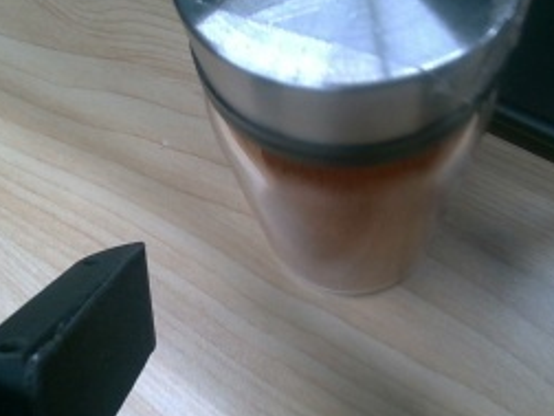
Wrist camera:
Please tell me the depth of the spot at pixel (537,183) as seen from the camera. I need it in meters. About 0.17 meters
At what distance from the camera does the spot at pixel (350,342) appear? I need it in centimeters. About 16 centimeters
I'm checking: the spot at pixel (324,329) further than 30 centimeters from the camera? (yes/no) No
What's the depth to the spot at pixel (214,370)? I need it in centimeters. About 17 centimeters
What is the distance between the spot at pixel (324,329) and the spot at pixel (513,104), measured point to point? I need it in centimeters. About 11 centimeters
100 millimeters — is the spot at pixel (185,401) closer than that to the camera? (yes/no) No
